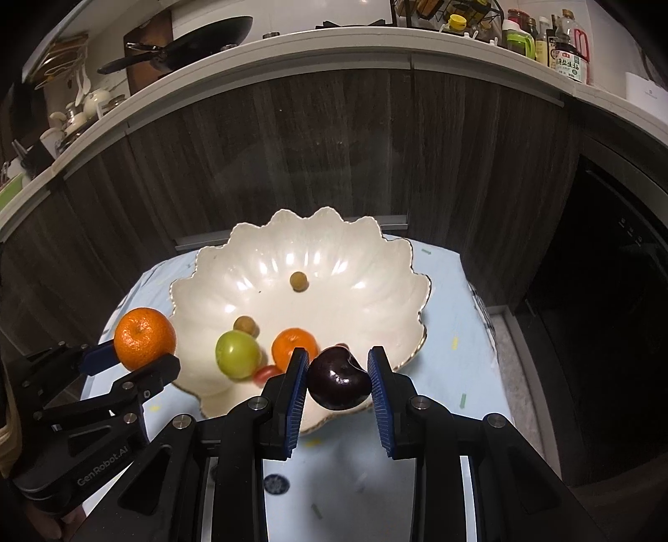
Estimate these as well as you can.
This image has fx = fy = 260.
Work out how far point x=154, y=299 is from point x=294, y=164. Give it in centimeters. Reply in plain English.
The segment joining point x=154, y=299 and point x=294, y=164 has a length of 34.8cm.

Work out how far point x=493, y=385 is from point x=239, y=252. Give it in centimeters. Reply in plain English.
The segment joining point x=493, y=385 and point x=239, y=252 has a length of 34.4cm.

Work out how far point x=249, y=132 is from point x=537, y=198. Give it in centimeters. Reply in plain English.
The segment joining point x=249, y=132 and point x=537, y=198 has a length of 64.2cm.

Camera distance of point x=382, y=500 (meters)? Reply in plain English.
Relative to the camera, point x=382, y=500 sits at a depth of 0.156m.

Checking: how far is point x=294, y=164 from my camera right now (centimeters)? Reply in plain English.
Point x=294, y=164 sits 44.2cm from the camera.

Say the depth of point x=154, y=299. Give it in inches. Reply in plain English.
In this image, the depth of point x=154, y=299 is roughly 13.5in.

